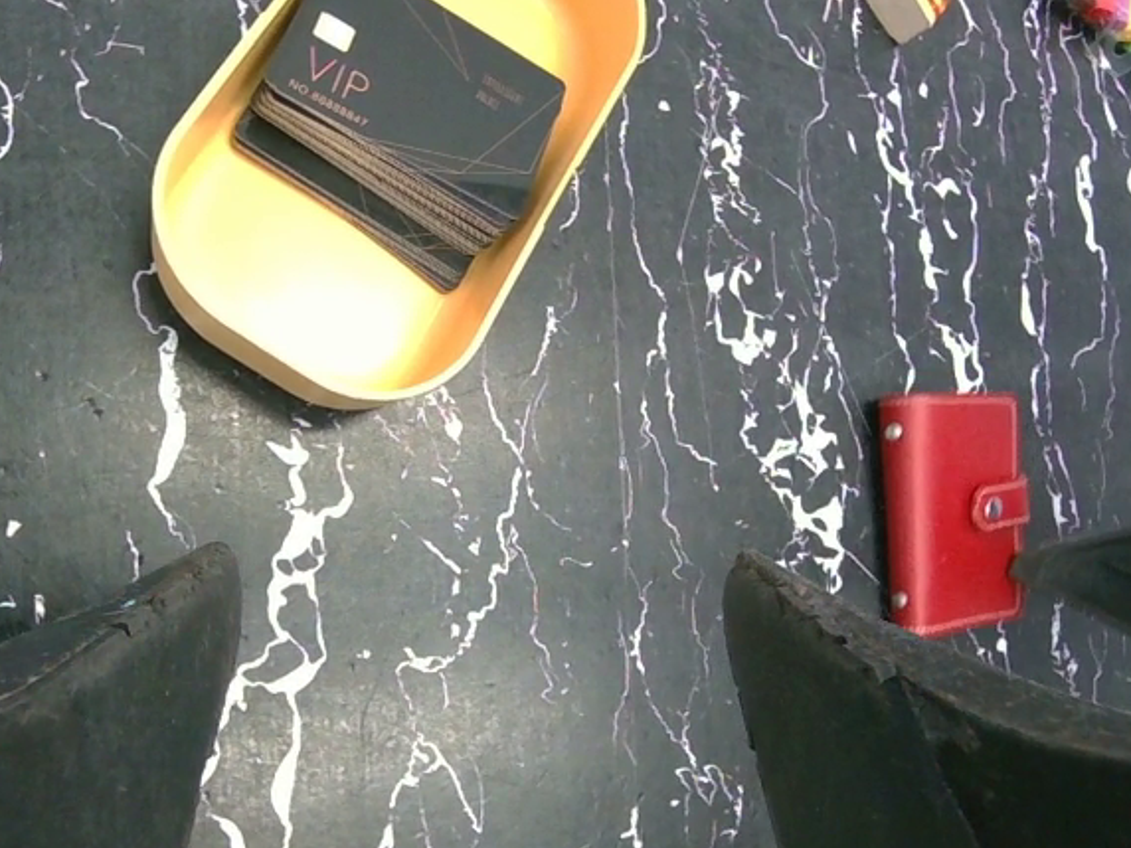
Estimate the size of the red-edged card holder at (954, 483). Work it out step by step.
Actual span ~ 10.3 cm
Edge pixels: (951, 394), (962, 629)
Span in the image = sqrt((962 - 951)**2 + (629 - 394)**2) = 235 px
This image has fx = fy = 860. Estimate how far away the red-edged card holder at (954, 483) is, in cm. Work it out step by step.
Distance from the camera = focal length * actual span / span in the image = 860 * 10.3 / 235 = 37.7 cm
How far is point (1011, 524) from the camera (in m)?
0.39
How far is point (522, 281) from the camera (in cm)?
31.3
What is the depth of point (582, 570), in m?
0.32
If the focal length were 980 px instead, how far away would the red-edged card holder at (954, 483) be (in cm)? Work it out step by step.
Distance from the camera = focal length * actual span / span in the image = 980 * 10.3 / 235 = 43.0 cm
